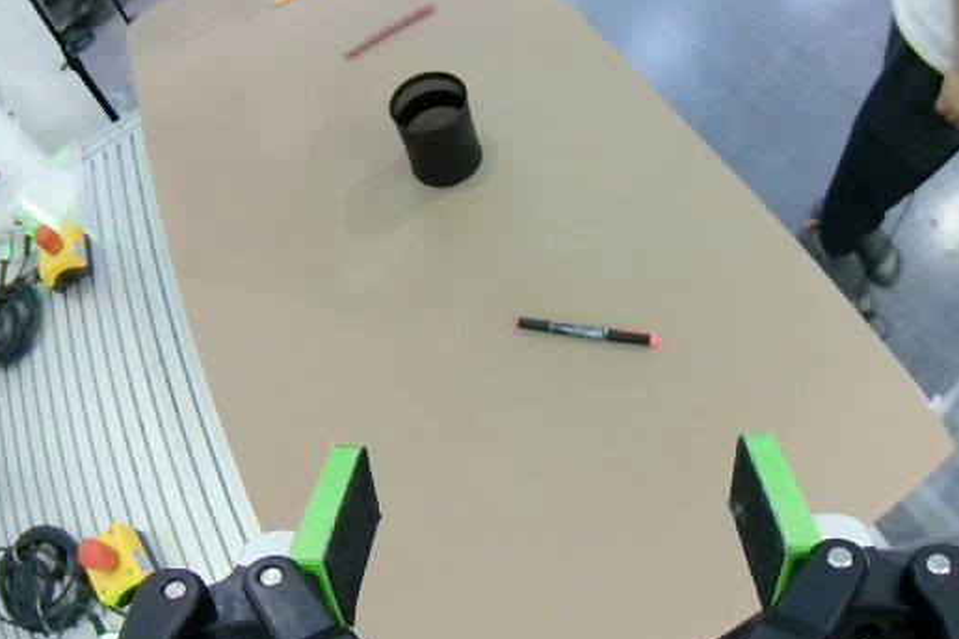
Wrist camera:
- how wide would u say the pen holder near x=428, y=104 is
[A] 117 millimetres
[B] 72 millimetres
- [B] 72 millimetres
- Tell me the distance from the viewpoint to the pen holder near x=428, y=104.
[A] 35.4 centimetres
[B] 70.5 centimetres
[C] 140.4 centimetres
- [B] 70.5 centimetres
